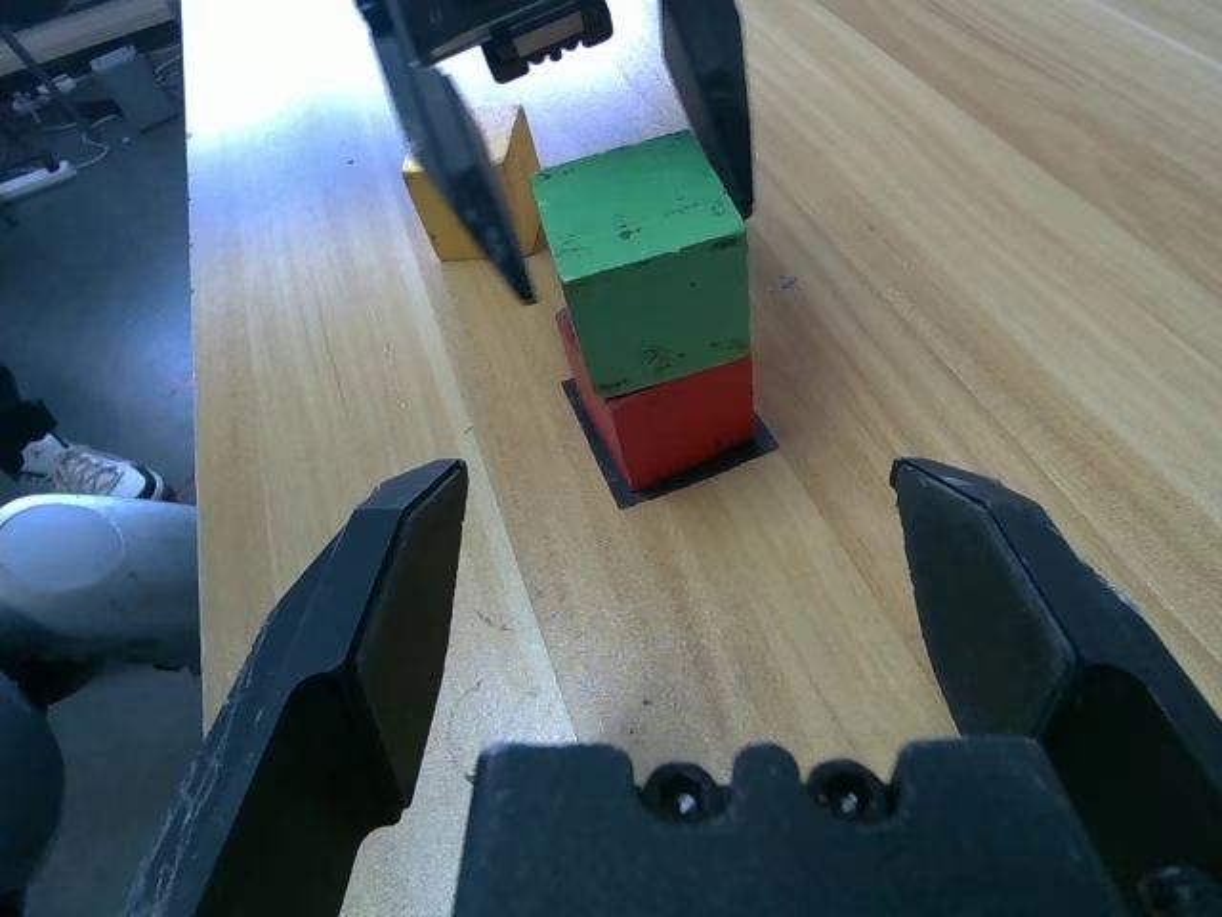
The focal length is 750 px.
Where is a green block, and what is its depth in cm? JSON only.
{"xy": [646, 234], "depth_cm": 15.7}
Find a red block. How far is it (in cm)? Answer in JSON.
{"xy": [676, 425], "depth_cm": 19.7}
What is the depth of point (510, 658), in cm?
18.9
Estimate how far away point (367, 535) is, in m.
0.099
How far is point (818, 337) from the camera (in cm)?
23.5
